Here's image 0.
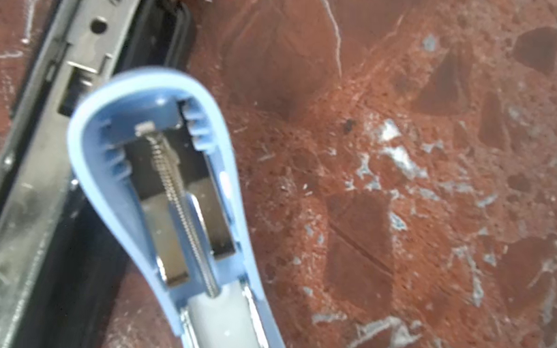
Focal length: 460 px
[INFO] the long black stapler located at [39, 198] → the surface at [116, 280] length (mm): 33
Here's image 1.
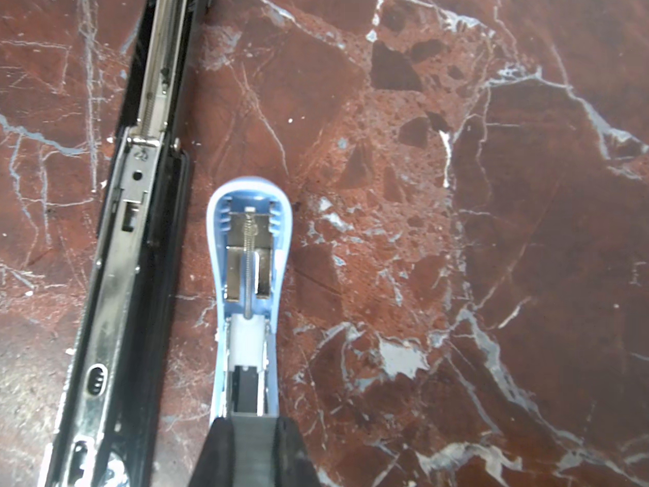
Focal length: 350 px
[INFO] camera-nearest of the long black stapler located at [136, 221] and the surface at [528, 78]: long black stapler located at [136, 221]
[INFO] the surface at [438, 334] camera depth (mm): 168
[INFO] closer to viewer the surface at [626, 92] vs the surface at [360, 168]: surface at [360, 168]
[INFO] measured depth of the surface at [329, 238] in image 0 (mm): 132
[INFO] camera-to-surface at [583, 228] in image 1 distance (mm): 192
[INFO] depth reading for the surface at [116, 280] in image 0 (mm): 123
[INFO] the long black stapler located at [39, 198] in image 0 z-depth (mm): 101
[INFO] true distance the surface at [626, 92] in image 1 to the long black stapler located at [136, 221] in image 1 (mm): 245
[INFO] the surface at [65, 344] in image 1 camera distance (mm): 131
